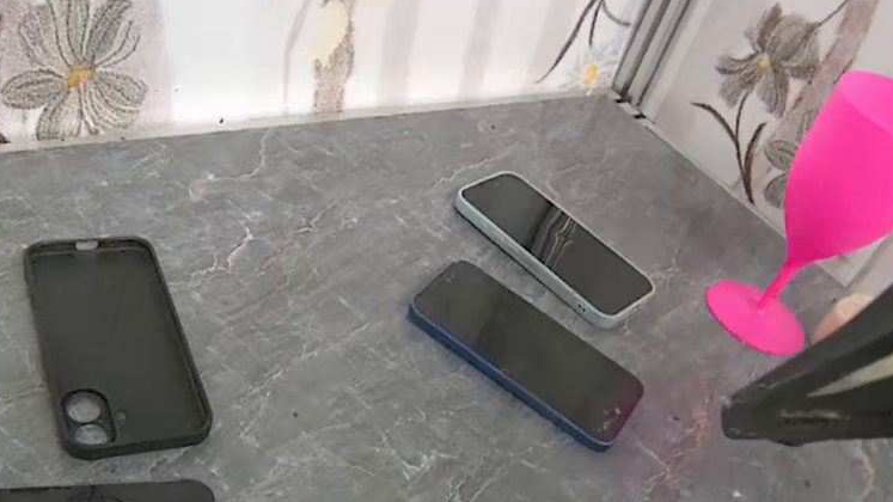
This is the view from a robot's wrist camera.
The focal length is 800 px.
Q: With the gripper camera view in mind, would the case at (114, 348) be wider than 20 cm? Return a boolean.
A: false
Q: Which side of the case at (114, 348) is the pink goblet on in the image, left or right?
A: right
Q: Considering only the vertical axis of the image, is the pink goblet down or up from the case at (114, 348)?
A: up
